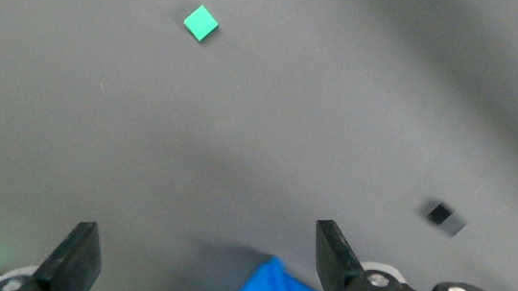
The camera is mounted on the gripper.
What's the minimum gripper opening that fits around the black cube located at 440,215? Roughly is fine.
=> The estimated width of the black cube located at 440,215 is 0.04 metres.
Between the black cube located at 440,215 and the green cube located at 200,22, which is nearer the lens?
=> Of the black cube located at 440,215 and the green cube located at 200,22, the one nearer the lens is the green cube.
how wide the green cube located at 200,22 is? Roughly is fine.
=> The physical width of the green cube located at 200,22 comes out to 0.04 metres.
